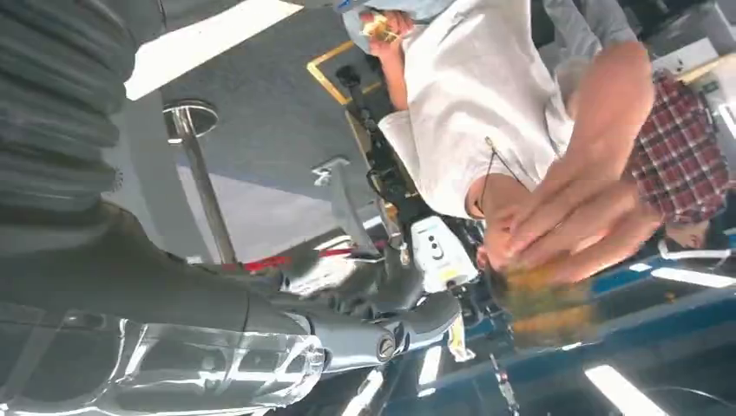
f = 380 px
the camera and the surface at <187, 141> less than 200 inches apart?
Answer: Yep.
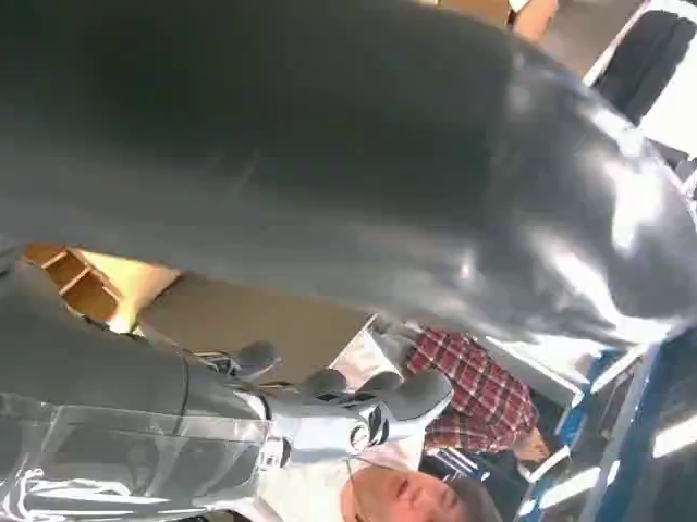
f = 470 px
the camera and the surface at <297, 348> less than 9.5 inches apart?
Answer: Nope.
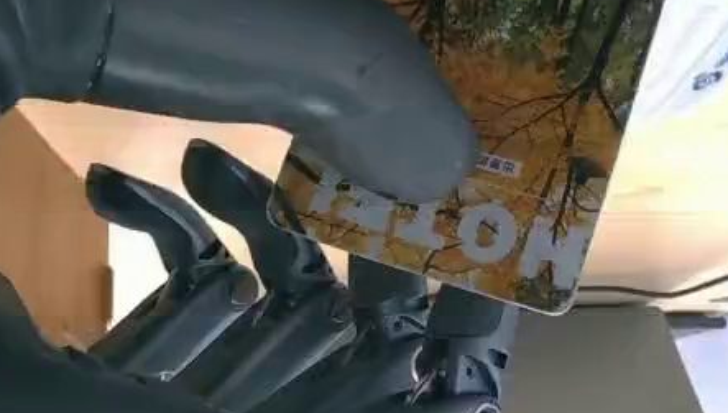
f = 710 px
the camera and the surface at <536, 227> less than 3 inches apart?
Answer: Nope.
